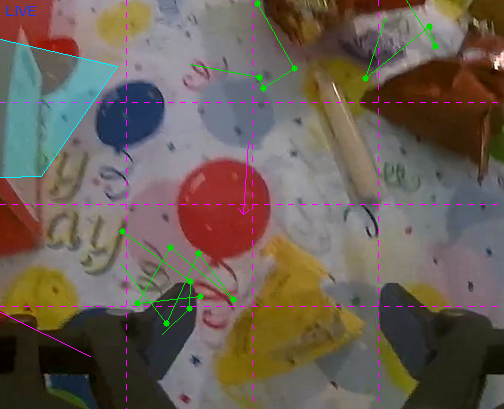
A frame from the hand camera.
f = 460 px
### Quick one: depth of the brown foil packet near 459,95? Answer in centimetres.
Roughly 20.0cm

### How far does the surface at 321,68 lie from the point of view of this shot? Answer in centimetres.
Roughly 25.1cm

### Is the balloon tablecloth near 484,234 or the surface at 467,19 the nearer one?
The balloon tablecloth near 484,234

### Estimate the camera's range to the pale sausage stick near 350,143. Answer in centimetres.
Roughly 22.2cm

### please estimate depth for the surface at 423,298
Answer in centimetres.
Roughly 19.0cm

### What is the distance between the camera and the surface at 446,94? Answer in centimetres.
Roughly 20.5cm

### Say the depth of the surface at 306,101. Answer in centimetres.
Roughly 24.0cm

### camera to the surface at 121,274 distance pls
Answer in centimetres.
Roughly 19.4cm

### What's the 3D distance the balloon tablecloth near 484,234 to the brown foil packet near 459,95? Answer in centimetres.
Roughly 7.1cm

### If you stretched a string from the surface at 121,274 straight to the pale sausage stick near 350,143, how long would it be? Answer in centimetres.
Roughly 12.7cm

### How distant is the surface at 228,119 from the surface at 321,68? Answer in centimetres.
Roughly 6.4cm

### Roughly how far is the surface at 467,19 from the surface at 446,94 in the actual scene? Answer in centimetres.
Roughly 12.2cm

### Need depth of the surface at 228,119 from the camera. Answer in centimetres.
Roughly 23.3cm

